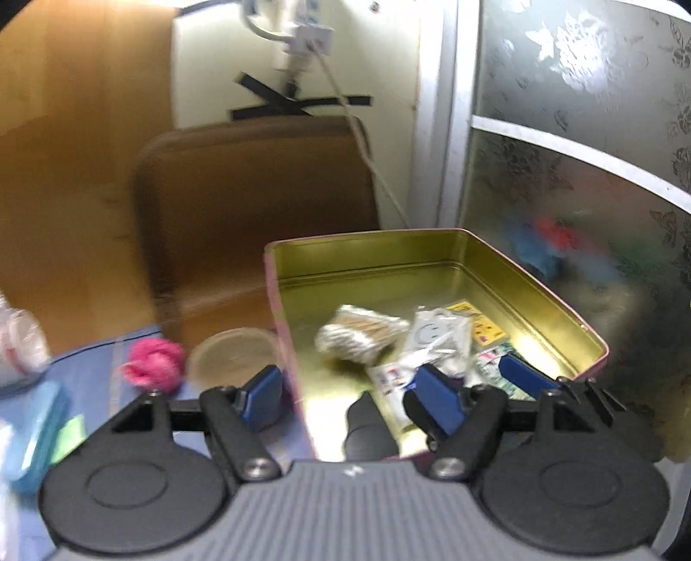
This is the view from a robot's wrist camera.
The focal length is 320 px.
Query: Depth of the spot at (394, 334) from the viewer, in centimetres? Round it.
Result: 34
Query: Check which of the spot at (136, 166) and the spot at (343, 111) is farther from the camera.
Result: spot at (343, 111)
Query: The spot at (591, 285) — depth, in centimetres? Round it.
Result: 39
Query: The spot at (532, 137) is how far from the camera, in centimetres? Round it.
Result: 40
Query: Estimate the distance from the camera to the spot at (318, 233). Report lengths in centimetres. Round it.
Result: 49
Query: Estimate the camera's range to the spot at (239, 248). Report lengths in centimetres. Round it.
Result: 43
